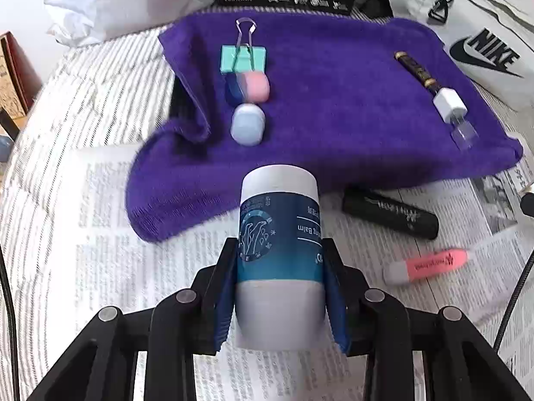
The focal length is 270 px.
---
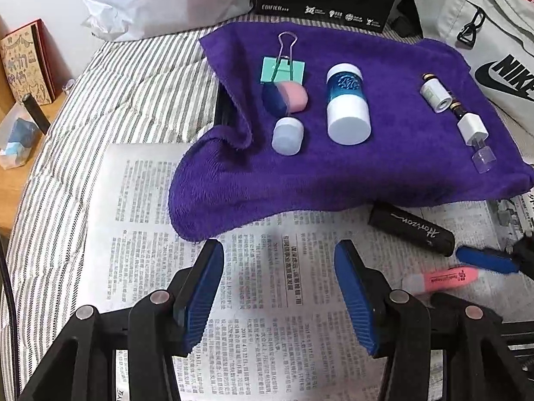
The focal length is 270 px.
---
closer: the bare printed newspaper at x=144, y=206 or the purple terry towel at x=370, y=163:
bare printed newspaper
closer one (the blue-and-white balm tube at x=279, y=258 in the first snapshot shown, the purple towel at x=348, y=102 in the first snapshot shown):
blue-and-white balm tube
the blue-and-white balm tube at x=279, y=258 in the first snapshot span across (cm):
3.4
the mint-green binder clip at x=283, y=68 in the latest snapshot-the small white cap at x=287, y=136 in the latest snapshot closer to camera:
small white cap
